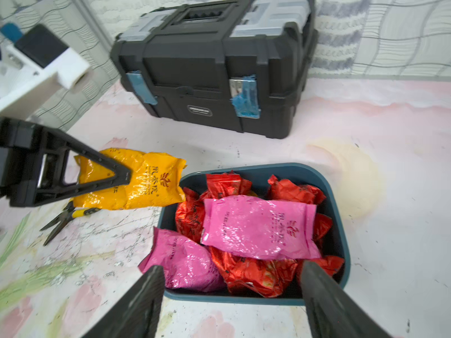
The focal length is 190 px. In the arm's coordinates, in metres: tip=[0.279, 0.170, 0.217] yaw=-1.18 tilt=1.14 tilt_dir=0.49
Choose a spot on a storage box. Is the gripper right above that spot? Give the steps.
Storage box: pixel (255, 300)
Going straight down, the gripper lands at: (259, 300)
Gap right in the image ≈ -0.003 m
Gap up in the image ≈ 0.000 m
Image right, in the arm's axes = (cos(yaw), sin(yaw)) = (cos(-1.18), sin(-1.18)) = (0.381, -0.925)
Image up, in the arm's axes = (-sin(yaw), cos(yaw)) = (0.925, 0.381)
Move = gap right × image right + gap up × image up = -0.003 × (0.381, -0.925) + 0.000 × (0.925, 0.381) = (-0.001, 0.003) m
New position = tip + move = (0.279, 0.170) + (-0.001, 0.003) = (0.278, 0.173) m
Length of the move = √((-0.001)² + 0.003²) = 0.003 m
Lined up (within 0.02 m)? 0.003 < 0.02, so yes
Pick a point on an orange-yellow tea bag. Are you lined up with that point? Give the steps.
Orange-yellow tea bag: pixel (150, 178)
Going straight down, the gripper lands at: (259, 300)
Gap right in the image ≈ -0.107 m
Gap up in the image ≈ 0.103 m
Image right, in the arm's axes = (cos(yaw), sin(yaw)) = (cos(-1.18), sin(-1.18)) = (0.381, -0.925)
Image up, in the arm's axes = (-sin(yaw), cos(yaw)) = (0.925, 0.381)
Move = gap right × image right + gap up × image up = -0.107 × (0.381, -0.925) + 0.103 × (0.925, 0.381) = (0.055, 0.138) m
New position = tip + move = (0.279, 0.170) + (0.055, 0.138) = (0.334, 0.308) m
Length of the move = √(0.055² + 0.138²) = 0.149 m
Lined up (within 0.02 m)? 0.149 ≥ 0.02, so no
